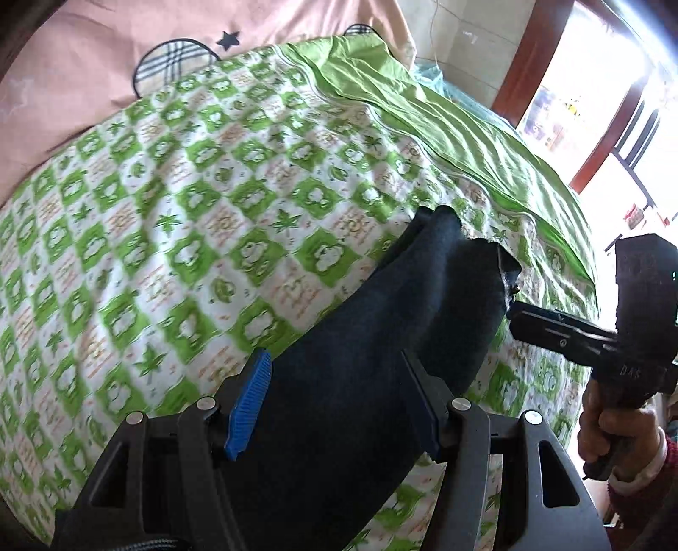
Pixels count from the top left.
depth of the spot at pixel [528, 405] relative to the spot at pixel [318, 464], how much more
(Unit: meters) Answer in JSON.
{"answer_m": 0.041}
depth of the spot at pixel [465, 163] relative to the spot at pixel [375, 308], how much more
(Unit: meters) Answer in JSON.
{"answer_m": 0.148}
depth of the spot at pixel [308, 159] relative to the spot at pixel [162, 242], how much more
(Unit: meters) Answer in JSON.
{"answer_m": 0.067}
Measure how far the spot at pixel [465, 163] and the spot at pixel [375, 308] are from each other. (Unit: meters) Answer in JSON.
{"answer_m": 0.295}
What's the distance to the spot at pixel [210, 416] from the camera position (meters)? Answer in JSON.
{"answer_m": 0.069}
